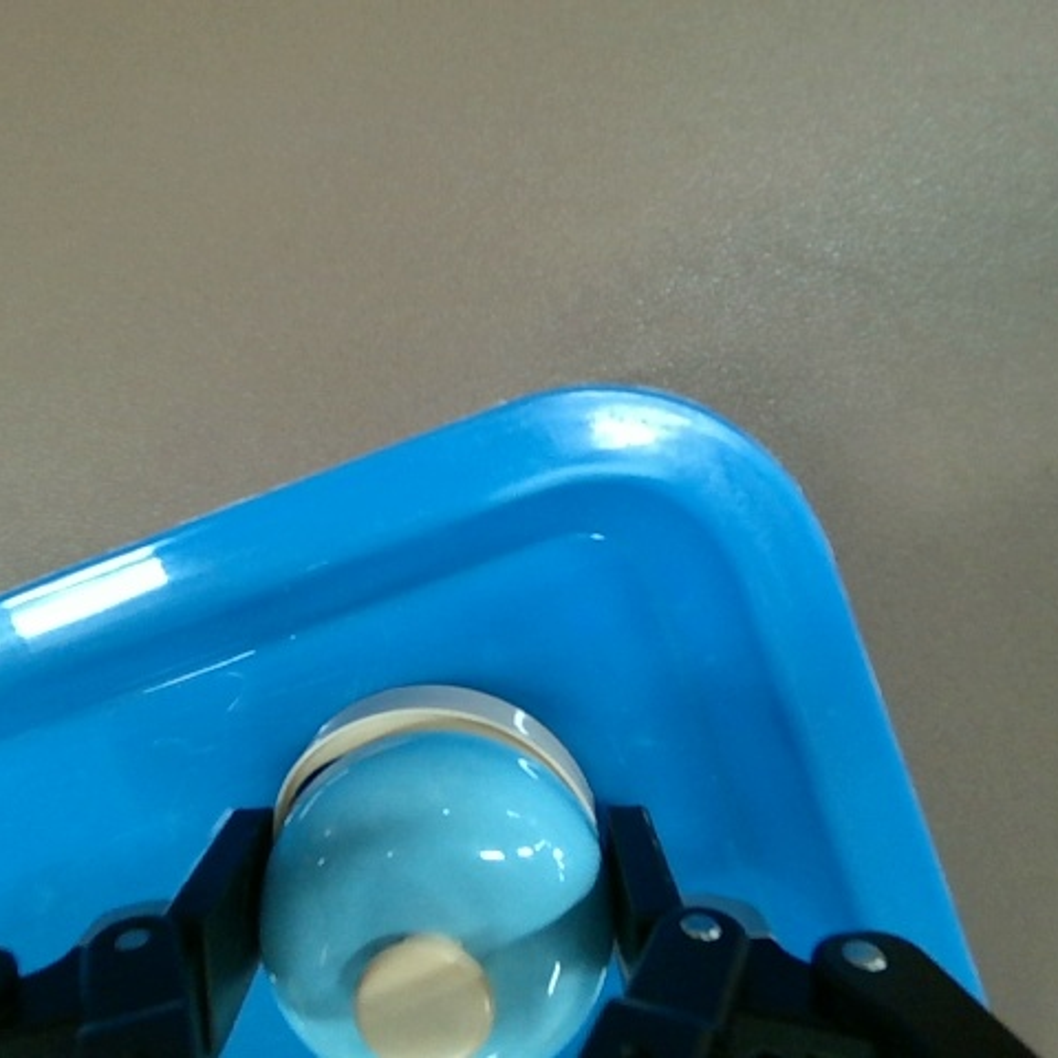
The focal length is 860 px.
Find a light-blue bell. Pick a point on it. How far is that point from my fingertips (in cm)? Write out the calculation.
Where the fingertips would meet: at (438, 843), depth ~ 16.4 cm
Light-blue bell: at (435, 871), depth ~ 11.9 cm
Ahead = object depth - fingertip depth = 11.9 - 16.4 = -4.5 cm
Right of the fingertips ~ 0.3 cm
Down from the fingertips ~ -1.2 cm
Total distance = sqrt(ahead**2 + right**2 + down**2) = sqrt((-4.5)**2 + 0.3**2 + (-1.2)**2) = 4.7 cm
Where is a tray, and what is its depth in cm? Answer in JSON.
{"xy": [666, 441], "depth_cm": 12.4}
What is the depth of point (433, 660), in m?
0.158
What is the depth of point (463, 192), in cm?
15.5
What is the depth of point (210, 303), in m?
0.157
